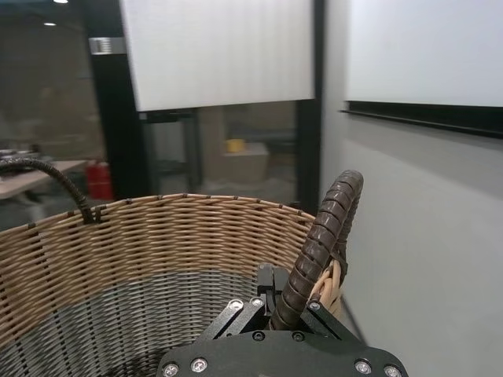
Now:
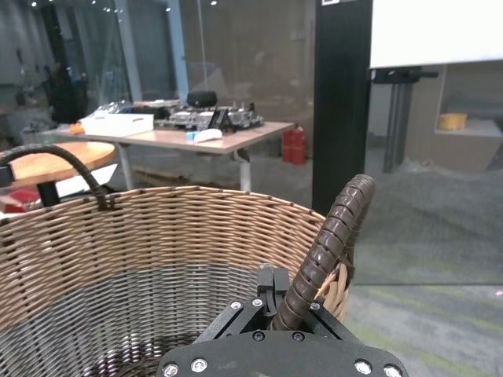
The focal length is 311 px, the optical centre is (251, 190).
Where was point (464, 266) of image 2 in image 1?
hidden
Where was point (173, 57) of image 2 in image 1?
hidden
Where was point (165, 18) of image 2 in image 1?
hidden
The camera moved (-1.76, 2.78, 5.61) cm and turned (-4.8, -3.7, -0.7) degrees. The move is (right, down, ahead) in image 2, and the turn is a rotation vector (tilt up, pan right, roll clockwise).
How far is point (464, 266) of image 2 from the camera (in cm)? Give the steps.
Match in image 1: hidden, so can't triangulate
Depth ≈ 148.3 cm
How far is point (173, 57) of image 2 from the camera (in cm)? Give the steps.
Match in image 1: hidden, so can't triangulate
Depth ≈ 263.5 cm
